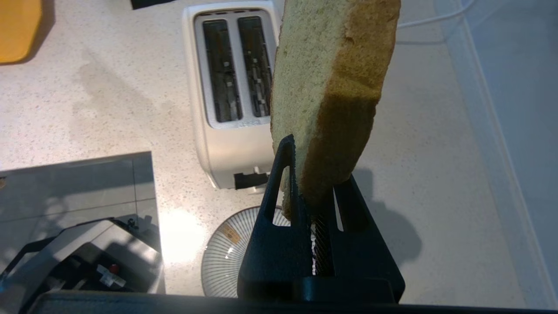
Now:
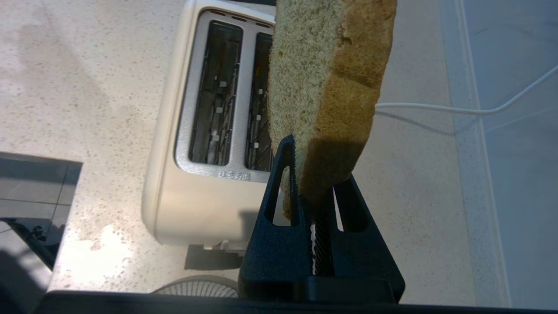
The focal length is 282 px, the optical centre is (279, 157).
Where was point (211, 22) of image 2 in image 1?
[203, 22]
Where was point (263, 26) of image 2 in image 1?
[240, 12]
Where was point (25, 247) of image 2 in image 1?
[128, 235]
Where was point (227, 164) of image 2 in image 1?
[243, 117]
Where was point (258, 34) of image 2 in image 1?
[238, 19]
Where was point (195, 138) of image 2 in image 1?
[220, 109]
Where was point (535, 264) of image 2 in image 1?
[530, 134]
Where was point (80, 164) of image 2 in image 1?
[149, 152]
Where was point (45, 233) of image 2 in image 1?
[136, 223]
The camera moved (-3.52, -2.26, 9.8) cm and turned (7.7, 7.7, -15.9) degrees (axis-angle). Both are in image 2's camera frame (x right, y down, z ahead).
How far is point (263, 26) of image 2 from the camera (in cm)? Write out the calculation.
In image 1: (240, 12)
Lens distortion: small
With the camera's turn undone = (240, 12) rotated by (-7.7, -7.7, 15.9) degrees = (239, 45)
Parallax in x = 239 - 263 = -24 px
Pixels from centre = 239 - 279 = -40 px
Depth = (focal length * move right - pixels from centre * move ahead) / parallax = (282 * (-3.52) - (-40) * 9.8) / (-24) = (-992.64 - (-392)) / (-24) = -600.64 / (-24) = 25.0 cm
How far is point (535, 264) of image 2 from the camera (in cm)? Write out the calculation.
In image 1: (530, 134)
Lens distortion: small
With the camera's turn undone = (530, 134) rotated by (-7.7, -7.7, 15.9) degrees = (464, 231)
Parallax in x = 464 - 535 = -71 px
Pixels from centre = 464 - 279 = 185 px
Depth = (focal length * move right - pixels from centre * move ahead) / parallax = (282 * (-3.52) - 185 * 9.8) / (-71) = (-992.64 - 1813) / (-71) = -2805.64 / (-71) = 39.5 cm
